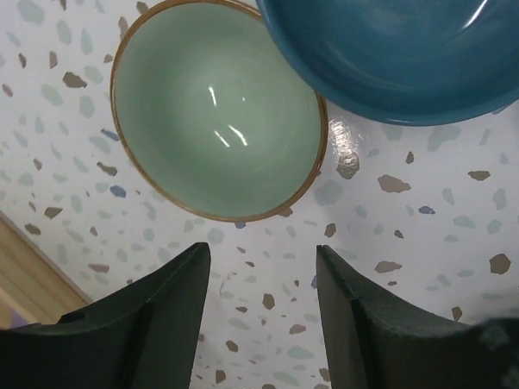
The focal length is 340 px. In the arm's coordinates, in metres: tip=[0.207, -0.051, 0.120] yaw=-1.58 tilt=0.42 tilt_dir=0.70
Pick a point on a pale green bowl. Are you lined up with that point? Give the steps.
Pale green bowl: at (219, 123)
Going straight down, the gripper lands at: (289, 198)
Error right in the picture ≈ -0.064 m
Error up in the picture ≈ 0.020 m
Picture right, in the arm's axes = (cos(yaw), sin(yaw)) = (cos(-1.58), sin(-1.58)) = (-0.009, -1.000)
Picture up, in the arm's axes = (-sin(yaw), cos(yaw)) = (1.000, -0.009)
Move = error right × picture right + error up × picture up = -0.064 × (-0.009, -1.000) + 0.020 × (1.000, -0.009) = (0.021, 0.064) m
New position = tip + move = (0.207, -0.051) + (0.021, 0.064) = (0.228, 0.013) m
Length of the move = √(0.021² + 0.064²) = 0.067 m
Lined up (within 0.02 m)? 0.067 ≥ 0.02, so no
